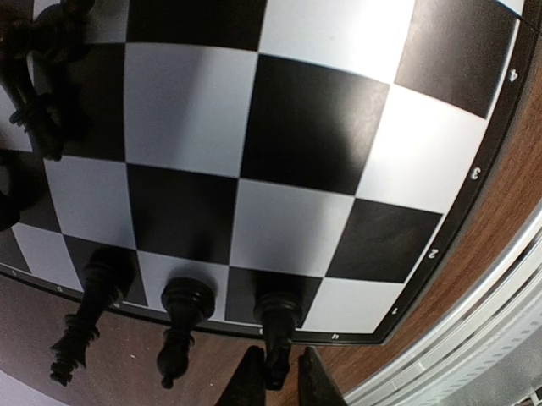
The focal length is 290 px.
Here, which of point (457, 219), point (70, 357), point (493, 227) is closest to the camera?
point (70, 357)

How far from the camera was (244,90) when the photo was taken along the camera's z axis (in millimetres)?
60

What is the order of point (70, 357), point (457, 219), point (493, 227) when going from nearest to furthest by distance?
point (70, 357), point (457, 219), point (493, 227)

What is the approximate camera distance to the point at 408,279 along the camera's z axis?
95 millimetres

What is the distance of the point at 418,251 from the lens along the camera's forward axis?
0.088 meters

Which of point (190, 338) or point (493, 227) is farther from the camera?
point (493, 227)

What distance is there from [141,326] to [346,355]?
0.123 metres

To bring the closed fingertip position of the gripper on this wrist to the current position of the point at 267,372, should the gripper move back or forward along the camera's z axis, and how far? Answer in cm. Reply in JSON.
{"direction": "back", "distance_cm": 1.7}

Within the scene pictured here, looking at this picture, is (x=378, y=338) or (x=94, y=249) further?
(x=378, y=338)

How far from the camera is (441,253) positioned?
89 mm

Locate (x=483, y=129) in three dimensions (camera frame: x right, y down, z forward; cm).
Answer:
(5.8, -2.3, 6.4)

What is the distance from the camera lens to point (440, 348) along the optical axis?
0.158 metres

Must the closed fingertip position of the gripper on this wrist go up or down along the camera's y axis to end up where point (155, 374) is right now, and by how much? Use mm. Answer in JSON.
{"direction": "down", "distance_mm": 71}

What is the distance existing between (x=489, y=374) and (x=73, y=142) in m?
0.353

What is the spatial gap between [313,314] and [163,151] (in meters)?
0.078

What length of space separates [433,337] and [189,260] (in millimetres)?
152

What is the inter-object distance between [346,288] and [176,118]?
7.6 cm

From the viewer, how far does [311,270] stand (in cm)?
9.1

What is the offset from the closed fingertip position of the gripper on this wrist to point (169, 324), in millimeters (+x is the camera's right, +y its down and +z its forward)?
(-48, -4, 18)

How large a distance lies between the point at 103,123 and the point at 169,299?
0.060m

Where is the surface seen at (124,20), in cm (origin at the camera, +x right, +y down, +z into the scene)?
(-3.5, -4.4, 4.9)

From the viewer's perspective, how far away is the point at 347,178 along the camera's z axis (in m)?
0.073

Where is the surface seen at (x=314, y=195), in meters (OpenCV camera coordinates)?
(0.009, -0.004, 0.075)

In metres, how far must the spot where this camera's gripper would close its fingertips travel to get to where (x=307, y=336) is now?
0.023

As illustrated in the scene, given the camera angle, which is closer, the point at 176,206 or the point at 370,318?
the point at 176,206

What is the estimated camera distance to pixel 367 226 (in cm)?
8.1

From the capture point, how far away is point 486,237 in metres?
0.106
